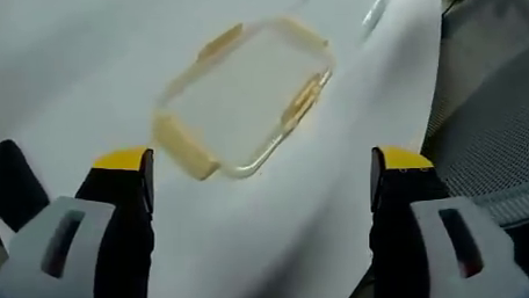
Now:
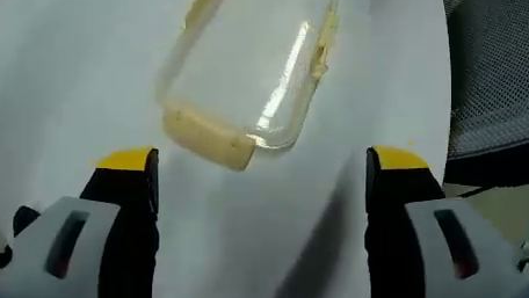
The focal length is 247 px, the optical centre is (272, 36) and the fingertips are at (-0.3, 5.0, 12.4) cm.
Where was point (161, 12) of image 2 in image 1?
[179, 43]
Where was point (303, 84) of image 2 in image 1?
[272, 131]
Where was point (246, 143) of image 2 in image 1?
[213, 161]
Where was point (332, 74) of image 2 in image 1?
[300, 132]
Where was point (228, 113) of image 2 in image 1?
[207, 135]
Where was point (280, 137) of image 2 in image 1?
[239, 165]
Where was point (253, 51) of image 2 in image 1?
[242, 96]
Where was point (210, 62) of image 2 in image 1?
[206, 94]
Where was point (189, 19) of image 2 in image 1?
[202, 55]
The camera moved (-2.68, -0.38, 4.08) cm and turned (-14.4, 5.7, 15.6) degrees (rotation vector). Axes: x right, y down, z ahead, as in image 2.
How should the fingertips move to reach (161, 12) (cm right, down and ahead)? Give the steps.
Match in image 1: (179, 43)
Lens distortion: too large to triangulate
Depth by eye ≈ 20.7 cm
Right of the camera ≈ -10.0 cm
Down from the camera ≈ -2.2 cm
From the fingertips = (right, down, depth) - fingertips = (-10.0, -2.2, 20.7) - (-0.3, 5.0, 12.4) = (-9.7, -7.2, 8.3) cm
If I closed now, would that point be between the fingertips? no
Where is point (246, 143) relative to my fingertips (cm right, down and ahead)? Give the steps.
Match in image 1: (213, 161)
Lens distortion: too large to triangulate
Depth by eye ≈ 14.4 cm
Right of the camera ≈ -1.6 cm
Down from the camera ≈ 6.7 cm
From the fingertips = (right, down, depth) - fingertips = (-1.6, 6.7, 14.4) - (-0.3, 5.0, 12.4) = (-1.3, 1.7, 2.0) cm
If I closed now, would that point be between the fingertips? no
